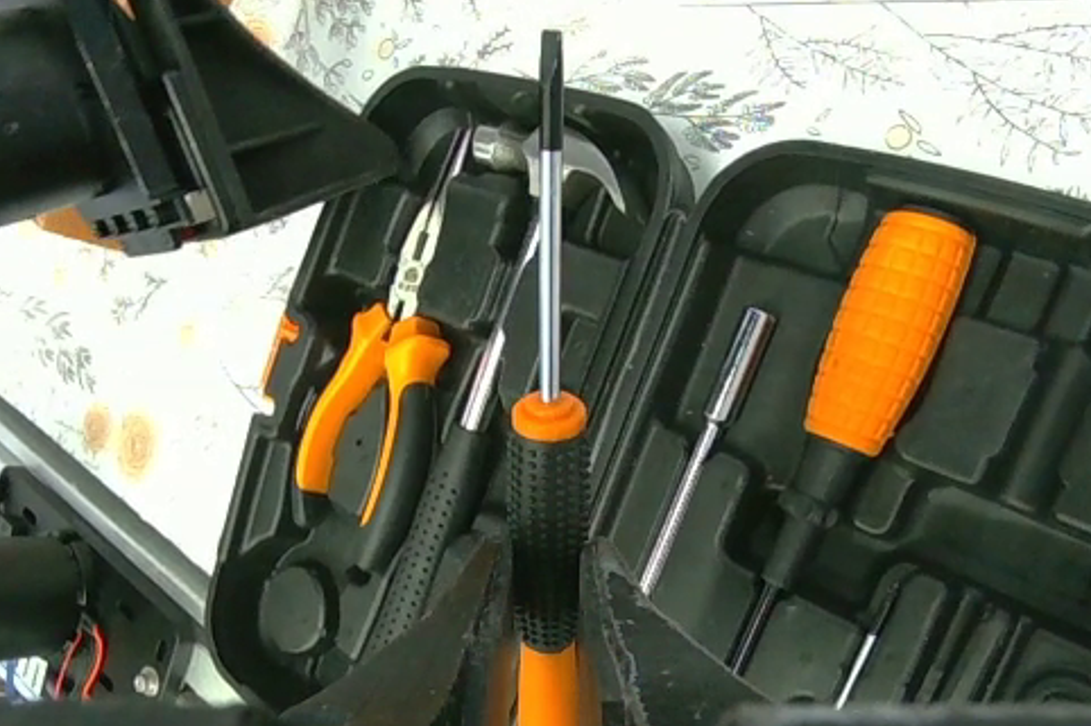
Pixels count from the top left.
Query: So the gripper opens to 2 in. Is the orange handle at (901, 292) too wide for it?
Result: no
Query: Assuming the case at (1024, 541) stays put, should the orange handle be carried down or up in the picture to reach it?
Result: down
